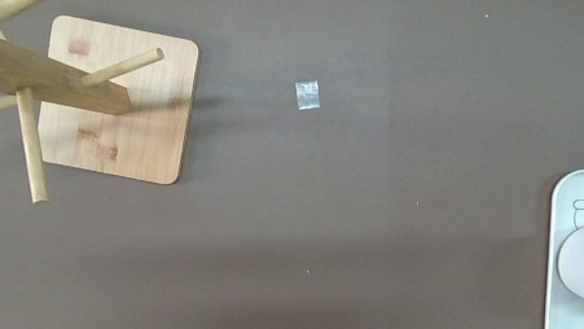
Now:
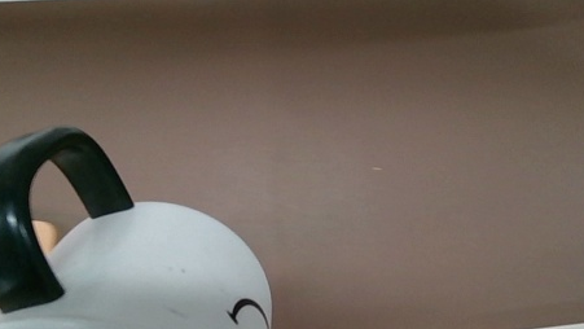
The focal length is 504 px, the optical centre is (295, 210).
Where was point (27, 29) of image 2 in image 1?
out of view
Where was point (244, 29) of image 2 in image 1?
out of view
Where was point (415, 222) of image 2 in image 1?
[520, 62]
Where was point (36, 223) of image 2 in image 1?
[185, 39]
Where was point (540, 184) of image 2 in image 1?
out of view
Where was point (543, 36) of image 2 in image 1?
out of view
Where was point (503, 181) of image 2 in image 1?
out of view
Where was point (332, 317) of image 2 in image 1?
[436, 143]
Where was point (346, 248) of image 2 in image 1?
[455, 82]
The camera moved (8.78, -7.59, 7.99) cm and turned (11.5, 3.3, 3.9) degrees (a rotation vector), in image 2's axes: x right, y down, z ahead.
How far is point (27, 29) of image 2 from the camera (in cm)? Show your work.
Same point in image 1: out of view, so can't triangulate
Depth ≈ 50.0 cm
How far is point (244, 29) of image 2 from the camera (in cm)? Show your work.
Same point in image 1: out of view, so can't triangulate
Depth ≈ 51.3 cm
